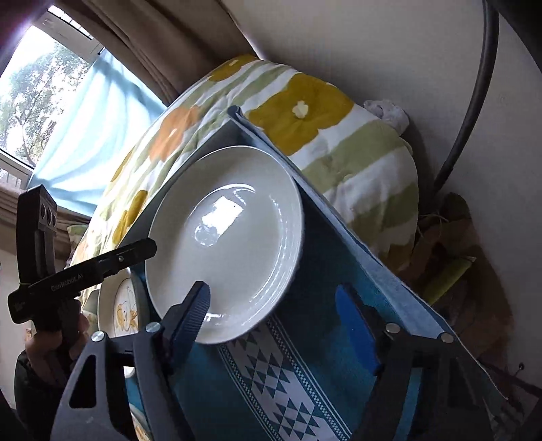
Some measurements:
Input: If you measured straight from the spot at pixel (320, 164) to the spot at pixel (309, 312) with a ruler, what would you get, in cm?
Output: roughly 29.7 centimeters
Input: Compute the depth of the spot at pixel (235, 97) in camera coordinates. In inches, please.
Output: roughly 22.6 inches
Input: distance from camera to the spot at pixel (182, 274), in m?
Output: roughly 0.192 meters
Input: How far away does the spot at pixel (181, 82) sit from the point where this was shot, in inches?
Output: roughly 31.6 inches
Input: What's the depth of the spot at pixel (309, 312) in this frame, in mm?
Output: roughly 141 millimeters
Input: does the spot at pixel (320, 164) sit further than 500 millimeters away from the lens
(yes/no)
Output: no
